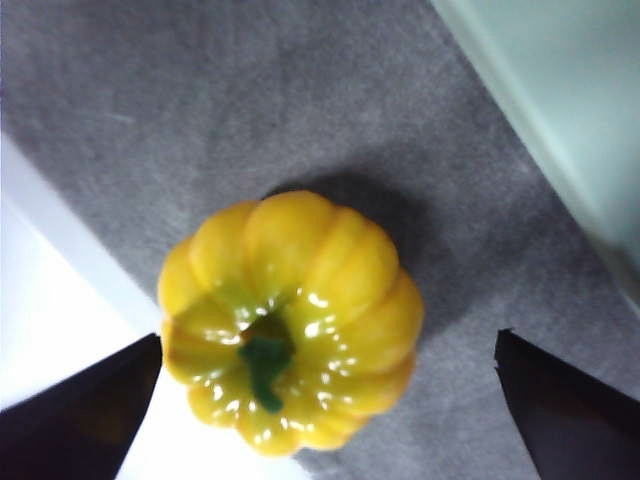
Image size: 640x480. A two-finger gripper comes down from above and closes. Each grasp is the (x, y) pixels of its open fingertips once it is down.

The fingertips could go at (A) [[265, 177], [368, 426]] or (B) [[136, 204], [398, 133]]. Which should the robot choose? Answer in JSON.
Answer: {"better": "A", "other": "slips"}

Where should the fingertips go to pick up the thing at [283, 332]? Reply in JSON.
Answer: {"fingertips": [[155, 268], [423, 371]]}

